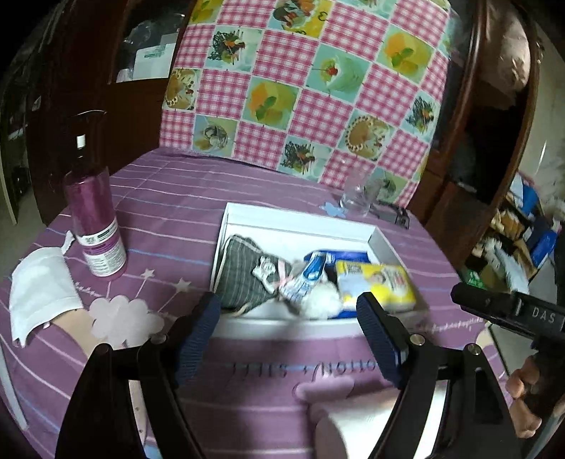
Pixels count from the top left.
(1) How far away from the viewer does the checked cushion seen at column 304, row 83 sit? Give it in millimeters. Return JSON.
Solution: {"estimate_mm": 411}
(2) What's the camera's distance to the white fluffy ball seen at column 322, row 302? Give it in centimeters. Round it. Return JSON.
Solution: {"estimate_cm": 21}
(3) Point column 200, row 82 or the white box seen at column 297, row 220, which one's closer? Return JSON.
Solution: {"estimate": "white box seen at column 297, row 220"}
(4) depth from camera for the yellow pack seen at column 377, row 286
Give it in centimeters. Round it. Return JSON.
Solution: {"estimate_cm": 23}
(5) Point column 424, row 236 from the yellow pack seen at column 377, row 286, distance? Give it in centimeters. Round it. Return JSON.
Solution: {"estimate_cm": 37}
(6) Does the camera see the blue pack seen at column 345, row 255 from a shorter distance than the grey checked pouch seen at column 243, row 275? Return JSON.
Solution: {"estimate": false}
